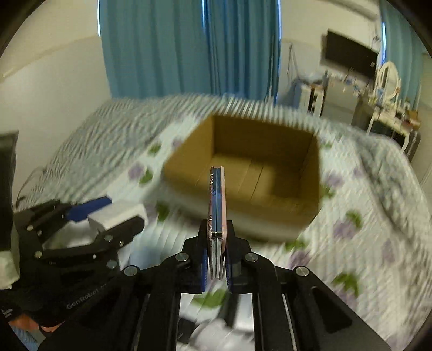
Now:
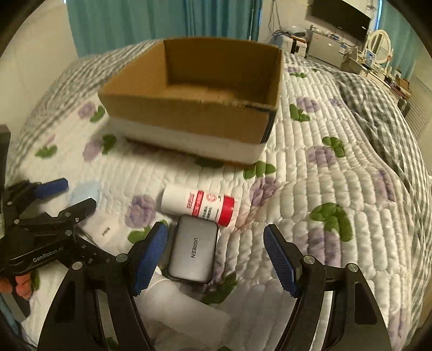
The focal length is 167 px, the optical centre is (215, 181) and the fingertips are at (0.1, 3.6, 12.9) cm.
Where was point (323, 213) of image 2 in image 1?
[345, 277]
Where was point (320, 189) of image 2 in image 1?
[343, 258]
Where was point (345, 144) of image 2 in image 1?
[364, 216]
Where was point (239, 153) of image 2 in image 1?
[282, 231]
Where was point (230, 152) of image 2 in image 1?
[274, 230]
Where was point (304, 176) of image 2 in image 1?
[332, 247]
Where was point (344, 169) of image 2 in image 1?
[361, 240]
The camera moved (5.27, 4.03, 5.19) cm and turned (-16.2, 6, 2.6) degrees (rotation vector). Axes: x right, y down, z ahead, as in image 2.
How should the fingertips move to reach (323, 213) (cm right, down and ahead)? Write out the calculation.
Same point in image 1: (345, 277)
Lens distortion: too large to triangulate
Estimated depth: about 12.7 cm
Right of the camera: about 9.8 cm
Down from the camera: about 2.9 cm
From the fingertips = (right, down, depth) - fingertips = (9.8, 2.9, 12.7) - (0.1, 3.6, 12.9) = (9.7, -0.7, -0.2) cm
Between the fingers? no
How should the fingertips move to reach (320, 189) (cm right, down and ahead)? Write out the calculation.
Same point in image 1: (343, 258)
Lens distortion: too large to triangulate
Estimated depth: about 14.5 cm
Right of the camera: about 10.6 cm
Down from the camera: about 0.8 cm
From the fingertips = (right, down, depth) - fingertips = (10.6, 0.8, 14.5) - (0.1, 3.6, 12.9) = (10.5, -2.8, 1.6) cm
Between the fingers? no
